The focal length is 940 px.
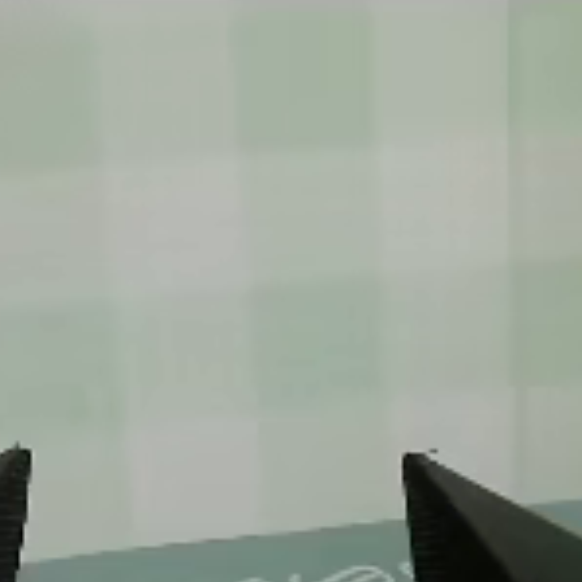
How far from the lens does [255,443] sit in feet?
0.918

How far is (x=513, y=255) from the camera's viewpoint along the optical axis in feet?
0.936

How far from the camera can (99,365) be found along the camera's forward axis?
0.882 feet

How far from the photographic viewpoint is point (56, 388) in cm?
26.7

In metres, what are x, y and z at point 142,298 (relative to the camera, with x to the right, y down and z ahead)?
(-0.043, 0.002, 0.269)

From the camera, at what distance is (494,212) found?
283 mm

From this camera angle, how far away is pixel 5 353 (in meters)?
0.264

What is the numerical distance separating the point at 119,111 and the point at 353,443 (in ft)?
0.392

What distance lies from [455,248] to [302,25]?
0.256 ft

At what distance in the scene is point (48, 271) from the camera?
26.4 cm

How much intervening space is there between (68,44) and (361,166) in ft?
0.291

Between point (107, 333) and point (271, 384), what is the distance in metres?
0.051

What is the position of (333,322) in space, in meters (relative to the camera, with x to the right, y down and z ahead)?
(0.013, 0.009, 0.279)

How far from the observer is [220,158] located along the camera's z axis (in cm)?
26.8

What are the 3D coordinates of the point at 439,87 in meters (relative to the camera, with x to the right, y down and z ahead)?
(0.042, -0.058, 0.276)

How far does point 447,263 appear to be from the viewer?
0.282 meters

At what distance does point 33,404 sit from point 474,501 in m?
0.190
